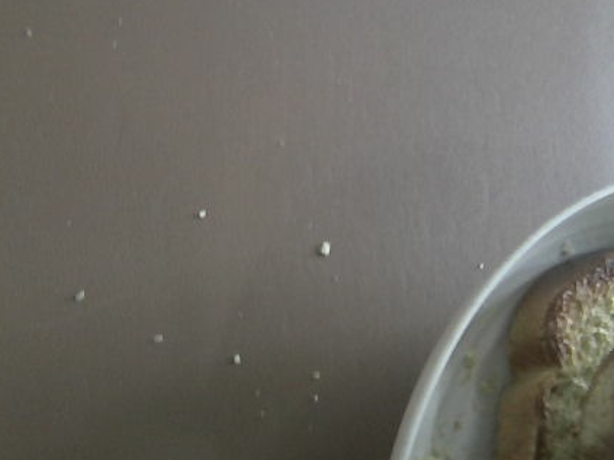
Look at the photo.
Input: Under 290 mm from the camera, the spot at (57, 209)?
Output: Yes.
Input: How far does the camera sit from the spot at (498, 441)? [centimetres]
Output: 17.1 cm.
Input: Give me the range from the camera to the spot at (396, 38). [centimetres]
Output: 24.1 cm.
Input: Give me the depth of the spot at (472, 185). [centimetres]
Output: 23.7 cm.
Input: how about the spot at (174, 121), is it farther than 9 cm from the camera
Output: Yes.
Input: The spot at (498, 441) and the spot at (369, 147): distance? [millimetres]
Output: 104 mm.
